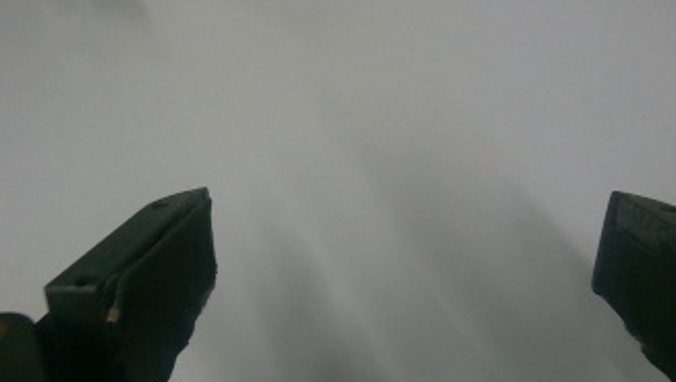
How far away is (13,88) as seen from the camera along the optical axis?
0.20m

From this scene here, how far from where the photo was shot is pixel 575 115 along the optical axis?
0.17 meters

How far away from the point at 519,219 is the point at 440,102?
5.7 centimetres

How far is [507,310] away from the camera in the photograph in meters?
0.14

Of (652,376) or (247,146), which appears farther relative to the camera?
(247,146)

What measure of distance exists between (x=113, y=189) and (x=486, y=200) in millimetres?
135

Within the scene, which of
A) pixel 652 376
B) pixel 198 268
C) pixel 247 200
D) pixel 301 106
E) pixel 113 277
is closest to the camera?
pixel 113 277

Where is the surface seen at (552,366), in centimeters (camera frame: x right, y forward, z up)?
(6.3, 12.9, -5.1)

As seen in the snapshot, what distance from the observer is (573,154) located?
165 mm

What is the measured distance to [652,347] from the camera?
0.07 meters

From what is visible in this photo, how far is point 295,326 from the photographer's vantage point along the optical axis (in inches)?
5.48

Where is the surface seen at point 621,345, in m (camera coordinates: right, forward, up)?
(0.085, 0.131, -0.046)

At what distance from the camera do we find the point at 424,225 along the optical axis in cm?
15.4

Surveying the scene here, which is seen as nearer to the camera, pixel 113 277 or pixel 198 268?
pixel 113 277

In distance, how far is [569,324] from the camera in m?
0.14

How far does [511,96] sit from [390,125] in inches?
2.04

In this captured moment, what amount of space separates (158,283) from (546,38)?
0.19 meters

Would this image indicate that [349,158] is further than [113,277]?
Yes

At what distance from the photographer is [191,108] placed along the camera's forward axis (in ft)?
0.61

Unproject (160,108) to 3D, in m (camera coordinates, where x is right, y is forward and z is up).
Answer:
(-0.072, 0.186, 0.033)

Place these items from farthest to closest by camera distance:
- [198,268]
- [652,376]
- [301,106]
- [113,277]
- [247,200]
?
1. [301,106]
2. [247,200]
3. [652,376]
4. [198,268]
5. [113,277]

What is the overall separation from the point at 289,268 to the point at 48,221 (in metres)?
0.09

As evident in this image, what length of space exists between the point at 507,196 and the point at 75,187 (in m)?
0.16
